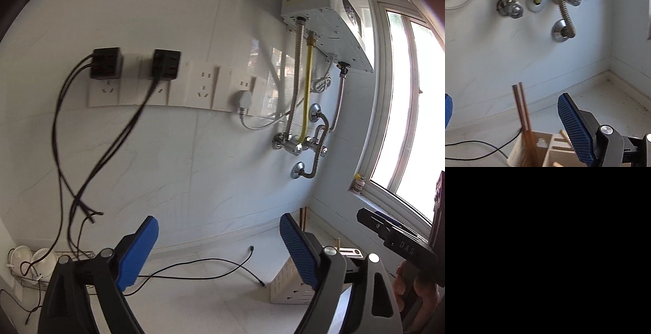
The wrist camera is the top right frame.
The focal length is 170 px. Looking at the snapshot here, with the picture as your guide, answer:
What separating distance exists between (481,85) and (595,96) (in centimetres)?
38.1

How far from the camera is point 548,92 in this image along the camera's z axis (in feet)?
1.83

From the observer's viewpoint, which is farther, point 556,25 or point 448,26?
point 556,25

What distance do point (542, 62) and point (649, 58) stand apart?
0.33 metres

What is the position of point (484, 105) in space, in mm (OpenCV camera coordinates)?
(-179, 67, 475)

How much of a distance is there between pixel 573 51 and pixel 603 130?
452 millimetres

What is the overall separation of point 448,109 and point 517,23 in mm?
335

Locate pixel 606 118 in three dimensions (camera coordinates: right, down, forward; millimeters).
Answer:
(184, 112, 515)

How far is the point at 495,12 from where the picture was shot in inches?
13.91

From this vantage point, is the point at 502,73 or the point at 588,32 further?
the point at 588,32

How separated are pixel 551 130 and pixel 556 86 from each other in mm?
144

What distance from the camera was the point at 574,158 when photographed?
0.26 metres

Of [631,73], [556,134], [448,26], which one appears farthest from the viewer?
[631,73]

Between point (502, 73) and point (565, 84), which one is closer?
point (502, 73)

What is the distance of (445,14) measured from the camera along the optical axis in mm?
300

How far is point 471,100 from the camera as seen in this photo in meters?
0.45

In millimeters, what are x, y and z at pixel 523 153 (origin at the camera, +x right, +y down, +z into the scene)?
(-38, 129, 299)

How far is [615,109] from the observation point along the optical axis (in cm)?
53.5

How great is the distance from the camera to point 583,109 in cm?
55.6

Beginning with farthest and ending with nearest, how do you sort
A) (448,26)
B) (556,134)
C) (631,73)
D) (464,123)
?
(631,73) → (464,123) → (448,26) → (556,134)

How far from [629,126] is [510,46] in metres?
0.41

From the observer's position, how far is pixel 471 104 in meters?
0.45

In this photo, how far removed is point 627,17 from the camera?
479mm
